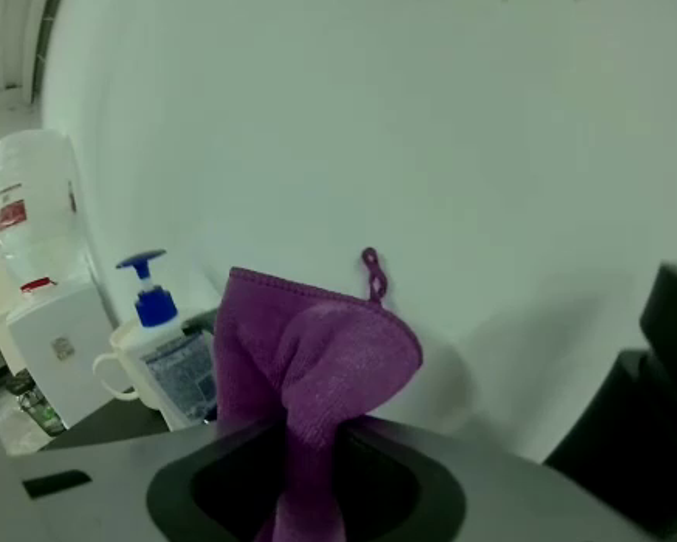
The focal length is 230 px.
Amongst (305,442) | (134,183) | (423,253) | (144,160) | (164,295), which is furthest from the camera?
(134,183)

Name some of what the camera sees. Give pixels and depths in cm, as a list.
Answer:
- cloth [312,380]: 9.3 cm
- dispenser [163,339]: 14.6 cm

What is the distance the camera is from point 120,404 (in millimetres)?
193

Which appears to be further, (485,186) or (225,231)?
(225,231)

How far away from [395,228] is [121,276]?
48.9 cm

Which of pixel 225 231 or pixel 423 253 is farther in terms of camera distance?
pixel 225 231

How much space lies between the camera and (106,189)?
0.264 meters

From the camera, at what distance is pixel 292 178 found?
12.1 cm

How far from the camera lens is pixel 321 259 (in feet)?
0.424

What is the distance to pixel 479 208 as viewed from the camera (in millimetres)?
88

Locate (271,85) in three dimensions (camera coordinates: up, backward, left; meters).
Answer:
(0.102, -0.108, 0.033)

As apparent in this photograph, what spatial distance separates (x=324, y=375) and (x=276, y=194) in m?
0.100

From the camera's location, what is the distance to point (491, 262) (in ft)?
0.300

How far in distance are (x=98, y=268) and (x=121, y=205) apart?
16.37 inches

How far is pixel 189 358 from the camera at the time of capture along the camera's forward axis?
0.531 ft

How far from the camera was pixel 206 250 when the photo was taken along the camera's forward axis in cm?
17.4

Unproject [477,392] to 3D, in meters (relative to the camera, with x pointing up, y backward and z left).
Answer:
(-0.063, -0.109, -0.077)

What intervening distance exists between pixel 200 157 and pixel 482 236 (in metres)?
0.181
